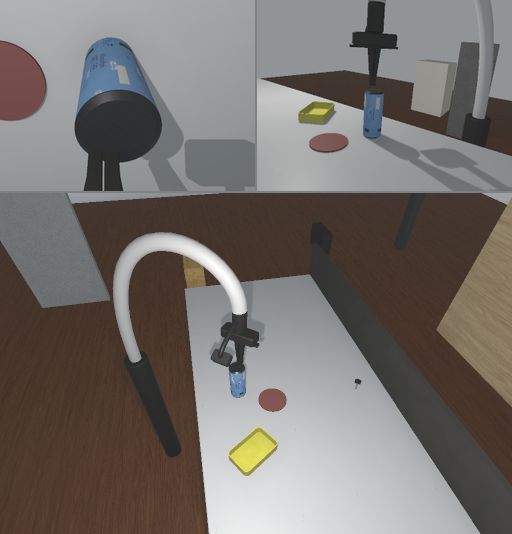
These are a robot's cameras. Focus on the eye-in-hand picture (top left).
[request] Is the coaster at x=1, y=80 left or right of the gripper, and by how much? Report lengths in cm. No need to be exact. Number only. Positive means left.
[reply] +11
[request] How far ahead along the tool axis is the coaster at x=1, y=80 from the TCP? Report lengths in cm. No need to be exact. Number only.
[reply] 14
